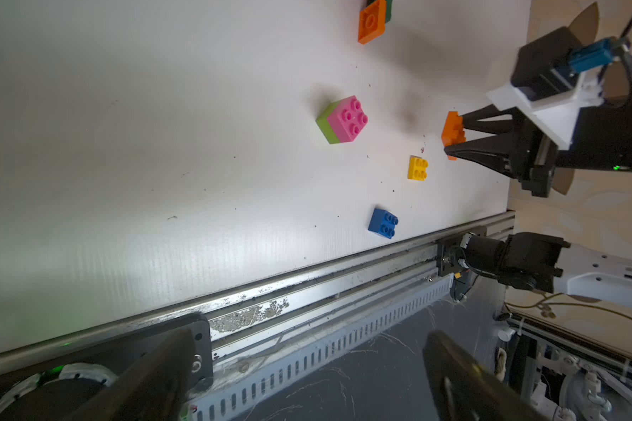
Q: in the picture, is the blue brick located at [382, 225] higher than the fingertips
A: yes
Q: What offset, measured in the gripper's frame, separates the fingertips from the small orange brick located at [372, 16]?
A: 73 mm right; 147 mm up; 264 mm forward
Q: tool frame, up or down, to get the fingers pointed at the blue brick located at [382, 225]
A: down
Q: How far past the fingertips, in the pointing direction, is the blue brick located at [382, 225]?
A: 216 mm
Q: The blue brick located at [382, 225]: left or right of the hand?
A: right
